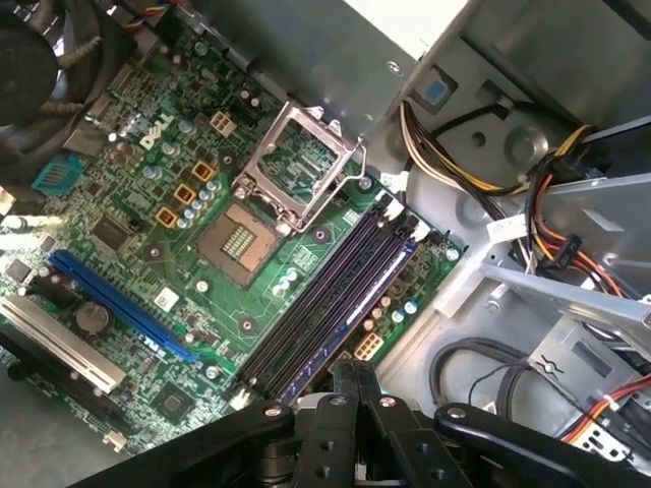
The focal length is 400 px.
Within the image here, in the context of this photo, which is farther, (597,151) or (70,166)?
(70,166)

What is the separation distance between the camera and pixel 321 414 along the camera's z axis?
10.8 cm

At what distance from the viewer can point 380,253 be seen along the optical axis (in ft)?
0.827

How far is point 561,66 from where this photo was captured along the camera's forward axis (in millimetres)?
221

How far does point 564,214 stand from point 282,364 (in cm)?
18.9

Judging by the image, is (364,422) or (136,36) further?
(136,36)

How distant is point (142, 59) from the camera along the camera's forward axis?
0.727 ft

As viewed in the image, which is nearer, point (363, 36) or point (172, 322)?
point (363, 36)

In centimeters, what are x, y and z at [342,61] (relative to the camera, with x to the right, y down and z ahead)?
(0.6, -7.0, 15.0)

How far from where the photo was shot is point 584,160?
213 mm

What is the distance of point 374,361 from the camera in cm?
26.2

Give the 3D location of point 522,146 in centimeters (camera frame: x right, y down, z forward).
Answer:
(13.0, -6.8, 26.5)

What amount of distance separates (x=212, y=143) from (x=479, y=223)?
182 mm

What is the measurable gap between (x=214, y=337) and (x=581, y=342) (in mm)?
217

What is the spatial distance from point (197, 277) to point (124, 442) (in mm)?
121

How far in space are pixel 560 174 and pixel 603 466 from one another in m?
0.159

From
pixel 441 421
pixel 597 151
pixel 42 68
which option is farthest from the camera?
pixel 597 151

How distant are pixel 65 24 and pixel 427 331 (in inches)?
10.13

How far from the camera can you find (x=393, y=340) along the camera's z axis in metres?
0.262

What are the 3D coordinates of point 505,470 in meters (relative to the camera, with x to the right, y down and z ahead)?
(0.043, 0.054, 0.096)

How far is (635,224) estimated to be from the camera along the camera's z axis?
182 mm

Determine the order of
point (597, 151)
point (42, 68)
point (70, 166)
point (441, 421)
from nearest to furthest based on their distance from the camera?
point (441, 421)
point (42, 68)
point (597, 151)
point (70, 166)

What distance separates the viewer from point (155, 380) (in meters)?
0.261
